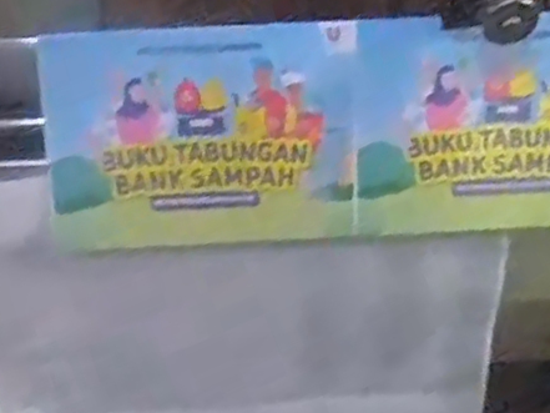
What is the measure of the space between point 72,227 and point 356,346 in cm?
18.4

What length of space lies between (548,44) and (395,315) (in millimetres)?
171

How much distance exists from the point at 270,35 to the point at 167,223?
0.352 ft

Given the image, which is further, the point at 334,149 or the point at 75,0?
the point at 75,0

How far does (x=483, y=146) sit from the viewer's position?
43.4 cm

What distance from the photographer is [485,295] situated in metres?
0.486

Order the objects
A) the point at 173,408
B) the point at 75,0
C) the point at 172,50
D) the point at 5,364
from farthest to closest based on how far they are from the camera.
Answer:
the point at 75,0 → the point at 173,408 → the point at 5,364 → the point at 172,50

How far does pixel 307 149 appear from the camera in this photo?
1.394ft

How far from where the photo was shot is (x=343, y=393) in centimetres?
51.9

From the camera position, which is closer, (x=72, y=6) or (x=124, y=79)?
(x=124, y=79)

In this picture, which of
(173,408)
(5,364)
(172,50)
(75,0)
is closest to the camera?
(172,50)

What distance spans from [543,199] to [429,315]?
0.094 m

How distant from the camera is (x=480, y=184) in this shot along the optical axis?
0.438m

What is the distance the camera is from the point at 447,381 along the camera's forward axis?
0.515 metres

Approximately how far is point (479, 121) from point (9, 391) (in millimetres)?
295

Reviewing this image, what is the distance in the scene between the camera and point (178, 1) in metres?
0.987

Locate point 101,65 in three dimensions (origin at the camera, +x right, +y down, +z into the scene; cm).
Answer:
(-8.4, -6.8, 40.7)

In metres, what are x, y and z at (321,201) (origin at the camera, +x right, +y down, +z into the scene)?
(0.023, -0.002, 0.432)

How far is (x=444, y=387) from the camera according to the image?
51.8 centimetres

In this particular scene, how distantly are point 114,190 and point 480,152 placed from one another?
0.186 metres

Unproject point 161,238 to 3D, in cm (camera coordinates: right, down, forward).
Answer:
(-5.9, 1.7, 43.5)

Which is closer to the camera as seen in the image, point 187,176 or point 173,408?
point 187,176

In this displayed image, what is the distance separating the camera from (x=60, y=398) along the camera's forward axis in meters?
0.486
